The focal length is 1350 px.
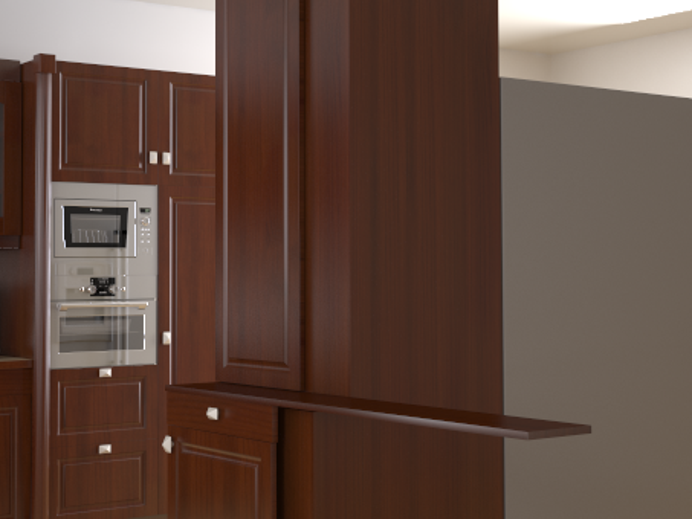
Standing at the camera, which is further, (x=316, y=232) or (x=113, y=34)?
(x=113, y=34)

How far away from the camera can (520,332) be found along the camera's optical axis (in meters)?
4.18

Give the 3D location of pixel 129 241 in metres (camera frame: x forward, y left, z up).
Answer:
(5.74, 0.91, 0.08)

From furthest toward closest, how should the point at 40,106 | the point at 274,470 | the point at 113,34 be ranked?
the point at 113,34, the point at 40,106, the point at 274,470

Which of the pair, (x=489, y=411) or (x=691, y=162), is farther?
(x=691, y=162)

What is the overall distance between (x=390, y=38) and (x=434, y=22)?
0.58 feet

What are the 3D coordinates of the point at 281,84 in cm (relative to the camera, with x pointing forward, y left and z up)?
(407, 19, 53)

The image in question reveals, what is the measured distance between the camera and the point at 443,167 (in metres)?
4.01

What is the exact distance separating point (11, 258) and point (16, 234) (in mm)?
158

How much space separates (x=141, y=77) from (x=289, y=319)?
2.10 meters

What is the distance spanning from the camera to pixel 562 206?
14.1 feet

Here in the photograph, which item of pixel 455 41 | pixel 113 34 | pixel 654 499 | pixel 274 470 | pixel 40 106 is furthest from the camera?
pixel 113 34

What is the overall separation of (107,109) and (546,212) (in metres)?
2.23

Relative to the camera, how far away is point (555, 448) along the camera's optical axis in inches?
168

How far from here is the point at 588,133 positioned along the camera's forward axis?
14.3ft

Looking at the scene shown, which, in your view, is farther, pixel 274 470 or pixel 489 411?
pixel 489 411

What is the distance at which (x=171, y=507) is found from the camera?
168 inches

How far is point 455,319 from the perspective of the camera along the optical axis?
4.03 meters

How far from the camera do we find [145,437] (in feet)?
18.9

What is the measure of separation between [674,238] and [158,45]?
2921 mm

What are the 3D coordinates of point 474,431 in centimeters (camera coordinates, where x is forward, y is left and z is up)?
(306, -29, -39)

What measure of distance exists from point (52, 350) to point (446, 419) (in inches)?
108

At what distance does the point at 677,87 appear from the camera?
23.4ft
